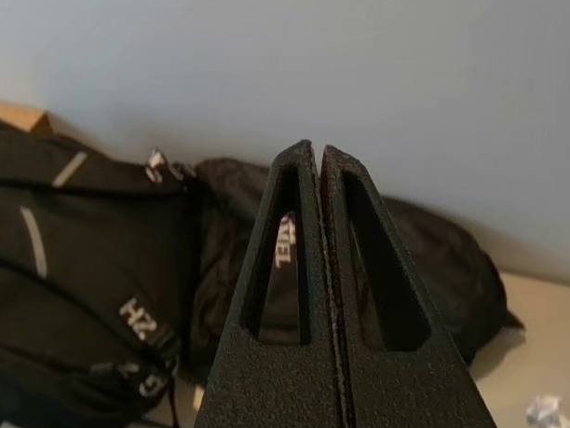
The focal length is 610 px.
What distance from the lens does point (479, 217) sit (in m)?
0.801

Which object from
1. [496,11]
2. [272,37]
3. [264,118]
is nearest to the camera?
[496,11]

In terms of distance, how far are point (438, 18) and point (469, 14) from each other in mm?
31

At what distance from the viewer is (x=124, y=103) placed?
81.6 cm

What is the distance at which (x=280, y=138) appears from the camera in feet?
2.572

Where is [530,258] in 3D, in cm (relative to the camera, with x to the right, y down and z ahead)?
(33.1, 6.0, 83.0)

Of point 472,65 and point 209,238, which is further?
point 209,238

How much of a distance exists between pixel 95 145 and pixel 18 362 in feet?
1.350

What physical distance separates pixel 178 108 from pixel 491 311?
1.525 feet

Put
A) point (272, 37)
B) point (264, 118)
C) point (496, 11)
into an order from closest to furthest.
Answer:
point (496, 11) < point (272, 37) < point (264, 118)

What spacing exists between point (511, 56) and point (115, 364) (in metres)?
0.505

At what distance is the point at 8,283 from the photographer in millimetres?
572

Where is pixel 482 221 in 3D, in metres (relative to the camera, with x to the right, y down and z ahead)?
(0.260, 0.009, 0.804)

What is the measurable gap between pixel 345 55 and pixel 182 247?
0.963 feet

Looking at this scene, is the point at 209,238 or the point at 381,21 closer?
the point at 381,21

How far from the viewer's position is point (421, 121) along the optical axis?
28.18 inches

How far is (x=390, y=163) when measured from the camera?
77.5 cm

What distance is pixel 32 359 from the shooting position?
559 millimetres

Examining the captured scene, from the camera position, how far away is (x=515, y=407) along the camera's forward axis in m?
0.716

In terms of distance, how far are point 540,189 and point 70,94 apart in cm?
63.4

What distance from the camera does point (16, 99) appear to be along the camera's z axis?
865mm

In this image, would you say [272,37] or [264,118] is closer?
[272,37]

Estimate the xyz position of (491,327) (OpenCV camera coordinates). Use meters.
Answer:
(0.237, 0.131, 0.711)
